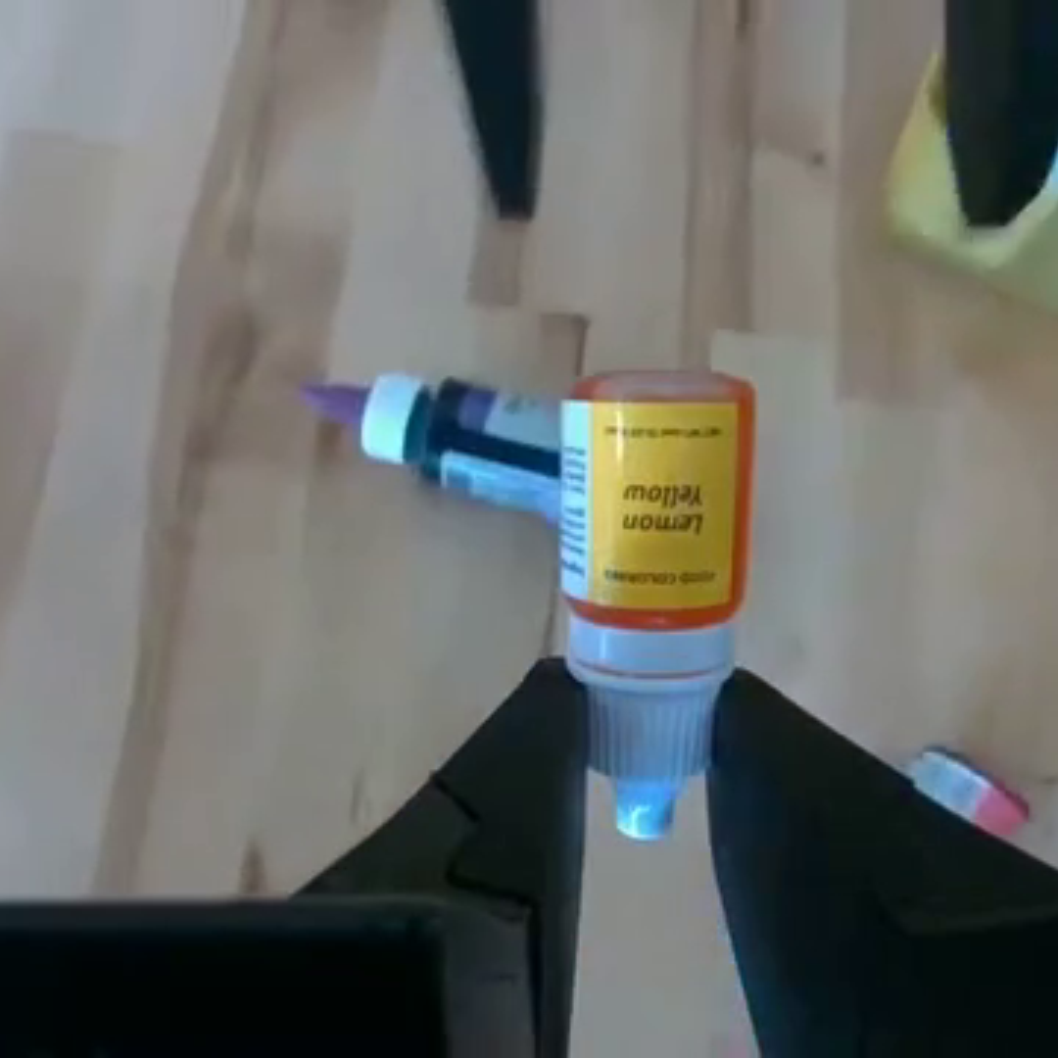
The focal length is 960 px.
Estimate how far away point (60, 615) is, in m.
0.305
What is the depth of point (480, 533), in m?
0.315
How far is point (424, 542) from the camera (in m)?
0.314
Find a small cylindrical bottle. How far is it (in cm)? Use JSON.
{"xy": [653, 424], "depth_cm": 8.7}
